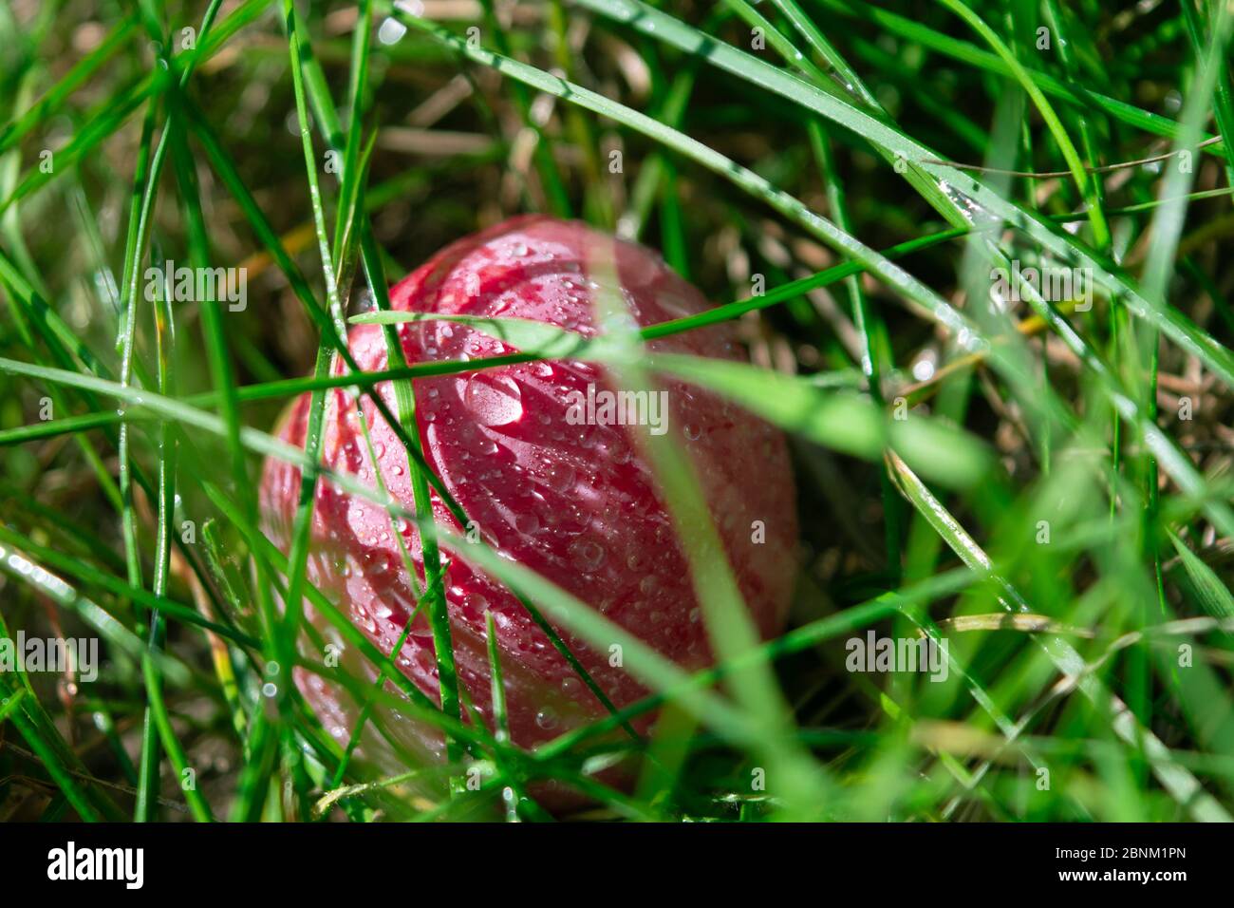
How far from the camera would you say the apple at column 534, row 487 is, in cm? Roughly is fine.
Around 17 cm.
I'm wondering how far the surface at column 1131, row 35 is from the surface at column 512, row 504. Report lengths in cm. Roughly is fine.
Around 12 cm.
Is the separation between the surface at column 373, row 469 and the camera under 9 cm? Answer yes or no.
No.
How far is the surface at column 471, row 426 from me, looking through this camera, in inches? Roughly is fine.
Around 7 in.
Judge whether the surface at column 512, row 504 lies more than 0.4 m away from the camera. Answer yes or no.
No.
